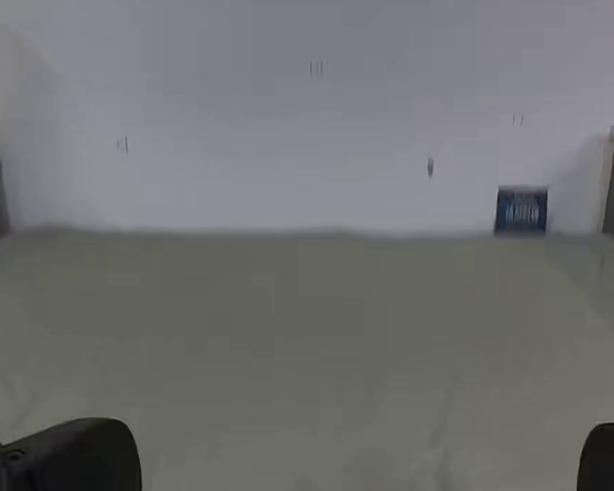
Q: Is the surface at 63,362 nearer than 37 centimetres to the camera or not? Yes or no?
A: No.
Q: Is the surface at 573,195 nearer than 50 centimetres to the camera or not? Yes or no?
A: No.
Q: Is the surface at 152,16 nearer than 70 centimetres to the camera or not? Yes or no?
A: No.
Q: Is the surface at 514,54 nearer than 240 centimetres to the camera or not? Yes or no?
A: Yes.
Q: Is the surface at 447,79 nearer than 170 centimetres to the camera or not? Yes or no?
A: Yes.
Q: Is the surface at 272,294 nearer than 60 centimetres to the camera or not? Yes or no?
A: No.
